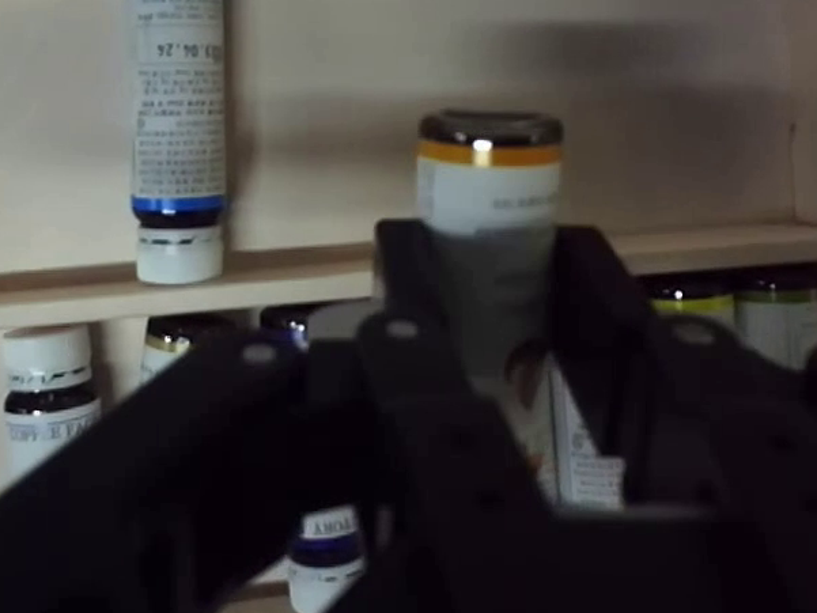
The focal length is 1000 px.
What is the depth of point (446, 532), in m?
0.084
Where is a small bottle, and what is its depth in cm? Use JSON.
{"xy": [488, 195], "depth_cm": 16.1}
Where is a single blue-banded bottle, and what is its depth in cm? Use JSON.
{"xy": [177, 105], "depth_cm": 23.9}
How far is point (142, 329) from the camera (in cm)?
25.7
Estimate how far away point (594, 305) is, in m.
0.145
